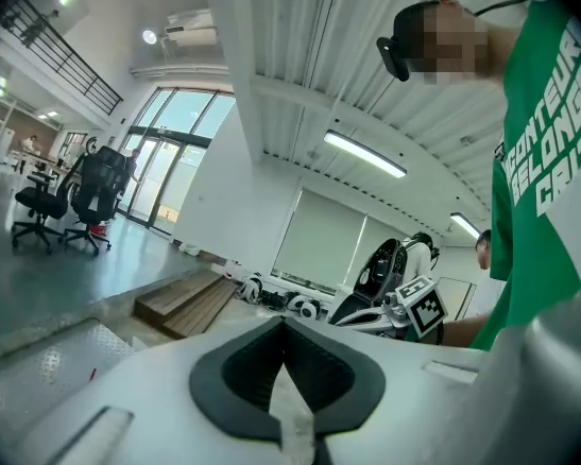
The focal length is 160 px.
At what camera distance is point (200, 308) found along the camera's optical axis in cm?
159.1

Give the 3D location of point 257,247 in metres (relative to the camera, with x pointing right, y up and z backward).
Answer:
(-0.681, -0.317, -3.287)

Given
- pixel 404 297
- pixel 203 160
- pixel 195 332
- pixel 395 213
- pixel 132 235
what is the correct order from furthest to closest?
1. pixel 395 213
2. pixel 203 160
3. pixel 132 235
4. pixel 195 332
5. pixel 404 297

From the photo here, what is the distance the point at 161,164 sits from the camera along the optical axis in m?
3.450

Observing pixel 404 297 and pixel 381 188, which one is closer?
pixel 404 297

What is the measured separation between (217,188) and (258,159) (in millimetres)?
1079

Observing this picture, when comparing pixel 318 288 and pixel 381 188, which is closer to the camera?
pixel 381 188

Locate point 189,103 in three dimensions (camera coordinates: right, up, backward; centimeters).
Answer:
(-292.8, 390.5, -361.6)

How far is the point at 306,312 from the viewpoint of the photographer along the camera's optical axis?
2.596m

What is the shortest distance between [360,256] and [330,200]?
1.483m

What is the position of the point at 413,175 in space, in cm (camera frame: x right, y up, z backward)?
(196.0, 92.2, -219.0)

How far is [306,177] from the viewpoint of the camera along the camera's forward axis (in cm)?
347.4

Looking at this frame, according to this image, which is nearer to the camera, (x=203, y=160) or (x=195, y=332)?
(x=195, y=332)

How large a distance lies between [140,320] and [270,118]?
297.3 centimetres

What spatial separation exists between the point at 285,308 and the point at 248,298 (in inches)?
30.31

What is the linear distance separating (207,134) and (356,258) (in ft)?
15.955

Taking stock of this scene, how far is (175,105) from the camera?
3.568 metres

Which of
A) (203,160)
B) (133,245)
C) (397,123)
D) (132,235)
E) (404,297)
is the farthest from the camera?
(203,160)

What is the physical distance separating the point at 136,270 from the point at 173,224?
2444 mm

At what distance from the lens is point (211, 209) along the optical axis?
3.209 m

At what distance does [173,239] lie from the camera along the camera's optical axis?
10.060ft

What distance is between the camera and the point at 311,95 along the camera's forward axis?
58.69 inches

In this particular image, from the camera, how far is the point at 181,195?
135.74 inches
